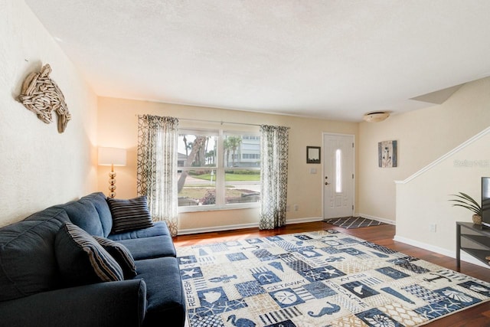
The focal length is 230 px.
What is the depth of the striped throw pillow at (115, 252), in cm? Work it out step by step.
Edges: (99, 236), (131, 279)
Real size ≈ 35.9 cm
Apparent size = √((131 - 99)² + (279 - 236)²) = 54 px
Depth = focal length · real size / apparent size = 230 · 35.9 / 54 = 152.9 cm
